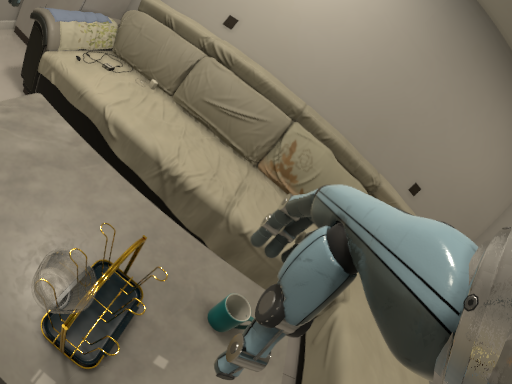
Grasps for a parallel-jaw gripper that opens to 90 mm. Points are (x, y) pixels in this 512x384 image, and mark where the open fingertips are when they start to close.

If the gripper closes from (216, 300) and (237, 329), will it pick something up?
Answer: Yes

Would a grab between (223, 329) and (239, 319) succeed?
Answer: Yes

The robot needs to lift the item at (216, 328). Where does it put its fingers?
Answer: [[216, 300], [233, 329]]

